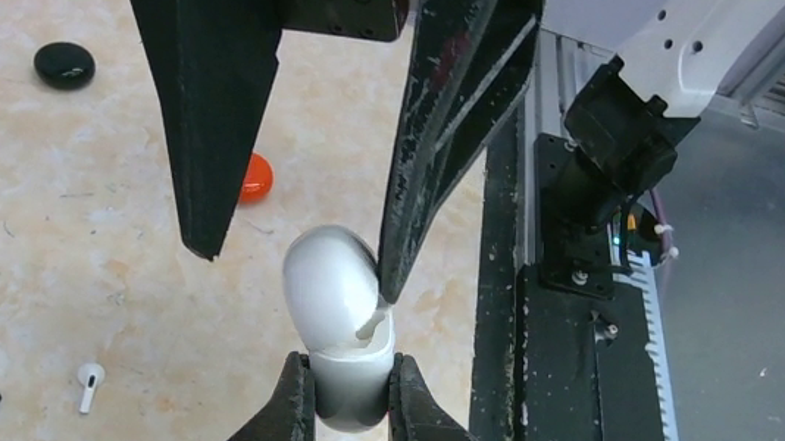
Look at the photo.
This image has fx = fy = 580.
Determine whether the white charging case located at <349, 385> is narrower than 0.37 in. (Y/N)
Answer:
N
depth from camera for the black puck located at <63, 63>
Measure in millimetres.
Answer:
The black puck located at <63, 63> sits about 496 mm away.
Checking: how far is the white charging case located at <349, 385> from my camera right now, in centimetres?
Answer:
About 12.8 cm from the camera.
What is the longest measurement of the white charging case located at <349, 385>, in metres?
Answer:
Around 0.048 m long.
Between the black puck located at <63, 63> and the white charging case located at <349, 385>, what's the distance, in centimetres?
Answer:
It comes to 50.0 cm.
